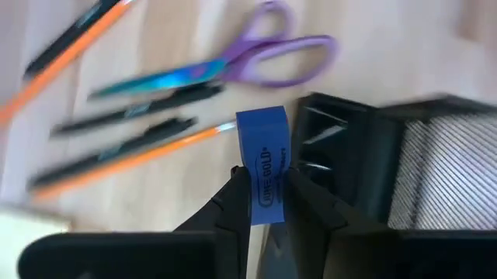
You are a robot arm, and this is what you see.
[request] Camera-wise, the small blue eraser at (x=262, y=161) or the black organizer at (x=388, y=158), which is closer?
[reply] the small blue eraser
